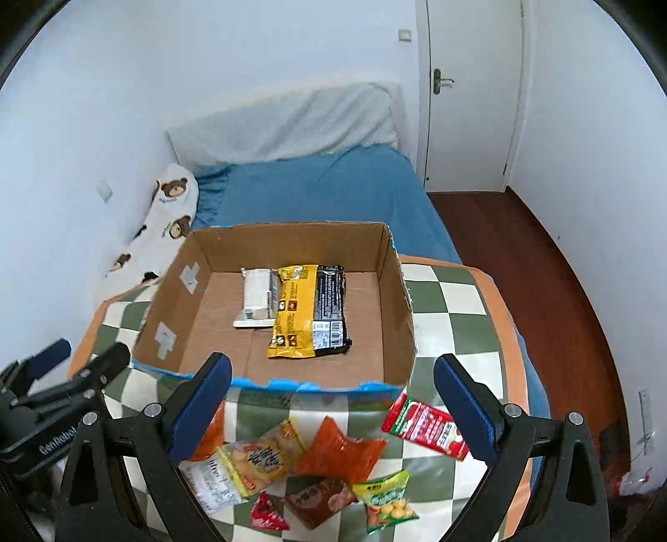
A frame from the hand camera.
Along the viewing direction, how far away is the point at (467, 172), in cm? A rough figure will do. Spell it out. one hundred seventy-two centimetres
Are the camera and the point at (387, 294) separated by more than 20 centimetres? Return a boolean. true
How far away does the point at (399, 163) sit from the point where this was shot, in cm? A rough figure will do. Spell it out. one hundred thirty-one centimetres
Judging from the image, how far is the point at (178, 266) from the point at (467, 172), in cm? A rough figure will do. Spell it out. two hundred nine centimetres
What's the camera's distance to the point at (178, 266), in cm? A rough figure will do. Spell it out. thirty-six centimetres
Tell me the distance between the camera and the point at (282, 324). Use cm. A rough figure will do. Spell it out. thirty-six centimetres
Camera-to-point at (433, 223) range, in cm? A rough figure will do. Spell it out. ninety-nine centimetres
